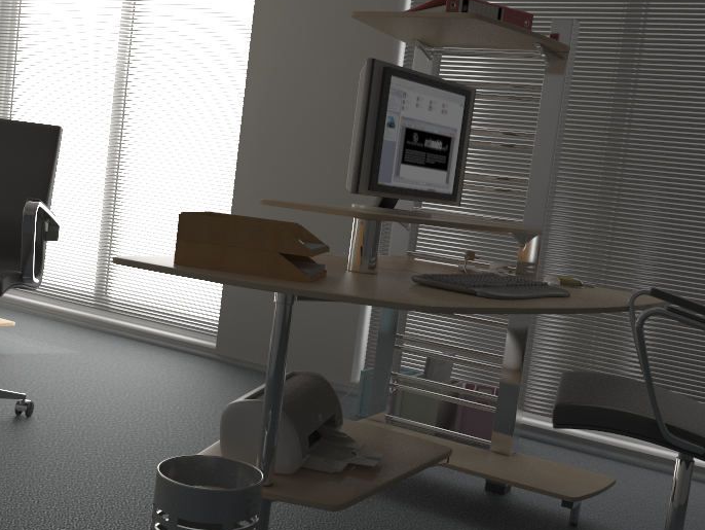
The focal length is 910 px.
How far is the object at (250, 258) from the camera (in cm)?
210.4
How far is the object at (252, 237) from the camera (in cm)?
209.8
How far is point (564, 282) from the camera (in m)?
2.810
